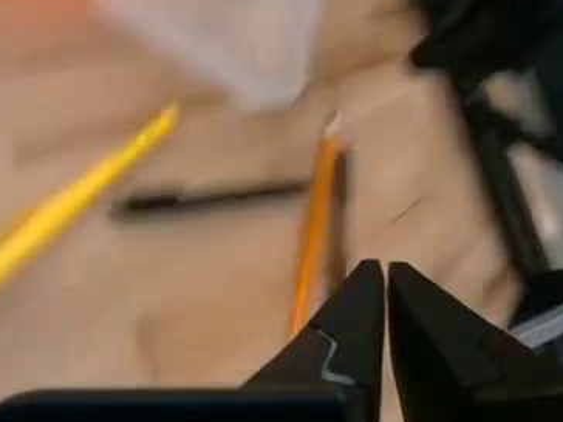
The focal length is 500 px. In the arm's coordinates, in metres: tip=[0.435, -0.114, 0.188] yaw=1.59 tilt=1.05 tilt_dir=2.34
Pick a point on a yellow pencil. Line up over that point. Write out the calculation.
Yellow pencil: at (5, 254)
Going straight down, the gripper lands at: (23, 311)
Offset right in the image ≈ -0.014 m
Offset up in the image ≈ 0.024 m
Image right, in the arm's axes = (cos(yaw), sin(yaw)) = (cos(1.59), sin(1.59)) = (-0.019, 1.000)
Image up, in the arm's axes = (-sin(yaw), cos(yaw)) = (-1.000, -0.019)
Move = offset right × image right + offset up × image up = -0.014 × (-0.019, 1.000) + 0.024 × (-1.000, -0.019) = (-0.024, -0.014) m
Target = tip + move = (0.435, -0.114) + (-0.024, -0.014) = (0.411, -0.128) m
Distance to move = √((-0.024)² + (-0.014)²) = 0.028 m
Lined up to begin with (within 0.02 m)? 0.028 ≥ 0.02, so no
